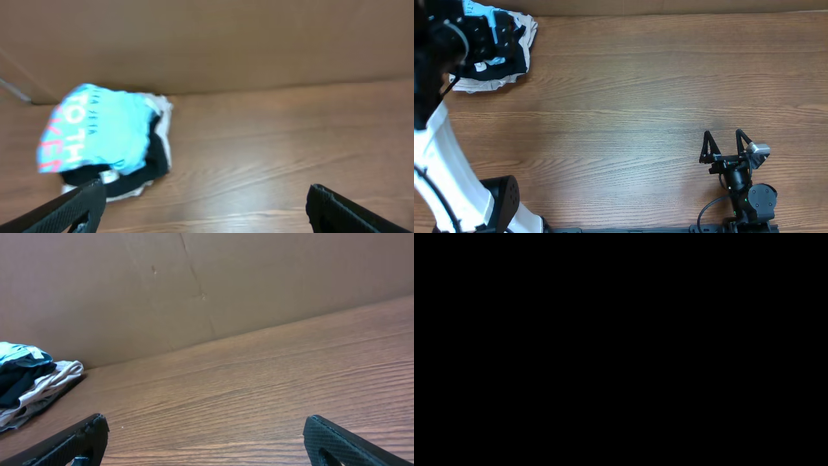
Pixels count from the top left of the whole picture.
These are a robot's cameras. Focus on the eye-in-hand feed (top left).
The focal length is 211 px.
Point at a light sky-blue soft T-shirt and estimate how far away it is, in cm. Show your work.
Pixel: (103, 129)
Edges: (47, 124), (147, 144)
Span in the image = √((147 − 47)² + (144 − 124)²) = 102 px
Physical span ≈ 20.0 cm
Depth = focal length × physical span ÷ span in the image = 211 × 20.0 ÷ 102 = 41.4 cm
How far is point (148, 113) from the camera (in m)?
0.476
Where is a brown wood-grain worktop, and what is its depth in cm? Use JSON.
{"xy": [292, 149], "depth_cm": 61.3}
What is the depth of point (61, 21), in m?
0.418
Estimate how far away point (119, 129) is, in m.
0.423
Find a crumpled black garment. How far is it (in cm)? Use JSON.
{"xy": [155, 161], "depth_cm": 46.6}
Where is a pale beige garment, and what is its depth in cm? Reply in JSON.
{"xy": [167, 113], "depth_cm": 59.6}
